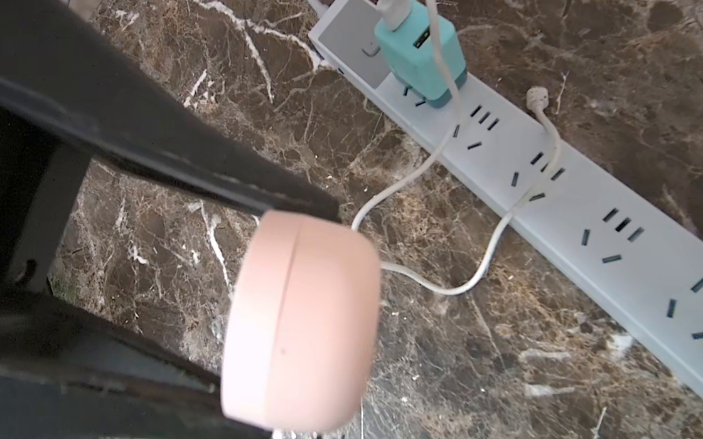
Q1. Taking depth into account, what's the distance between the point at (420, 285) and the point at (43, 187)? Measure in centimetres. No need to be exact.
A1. 21

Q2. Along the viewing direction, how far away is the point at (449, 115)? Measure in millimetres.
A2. 250

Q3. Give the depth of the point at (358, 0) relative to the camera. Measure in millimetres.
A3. 295

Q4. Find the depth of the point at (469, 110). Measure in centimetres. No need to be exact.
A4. 25

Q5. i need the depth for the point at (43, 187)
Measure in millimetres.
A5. 105

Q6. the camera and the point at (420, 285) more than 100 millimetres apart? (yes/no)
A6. yes

